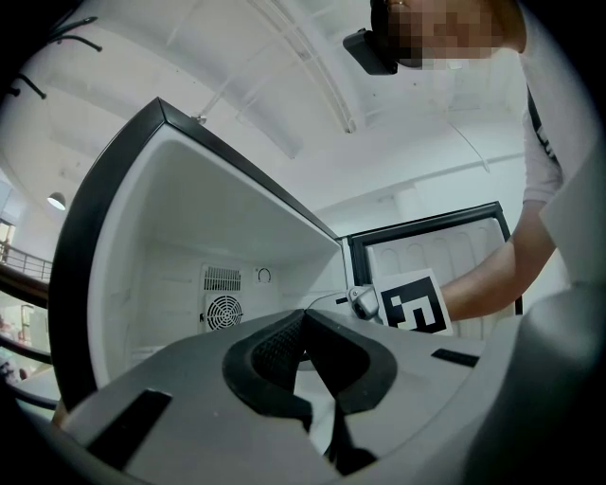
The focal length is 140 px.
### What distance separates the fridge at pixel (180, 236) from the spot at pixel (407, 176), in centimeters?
~217.3 centimeters

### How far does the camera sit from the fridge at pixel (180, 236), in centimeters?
I'd estimate 19.4 centimeters.

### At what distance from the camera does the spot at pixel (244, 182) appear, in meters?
Approximately 0.133 meters.

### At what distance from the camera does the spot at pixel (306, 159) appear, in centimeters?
248.1 centimeters, roughly.

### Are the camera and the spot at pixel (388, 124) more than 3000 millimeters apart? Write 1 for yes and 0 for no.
0

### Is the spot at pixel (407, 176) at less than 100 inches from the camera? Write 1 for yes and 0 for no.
1

